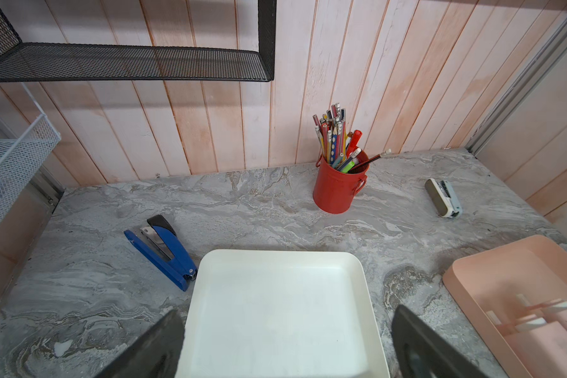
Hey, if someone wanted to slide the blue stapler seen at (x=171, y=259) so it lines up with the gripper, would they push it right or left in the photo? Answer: right
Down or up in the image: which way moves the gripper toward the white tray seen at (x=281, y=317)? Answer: down
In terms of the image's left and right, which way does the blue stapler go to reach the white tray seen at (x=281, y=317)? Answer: right
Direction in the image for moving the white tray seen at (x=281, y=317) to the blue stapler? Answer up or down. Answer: up
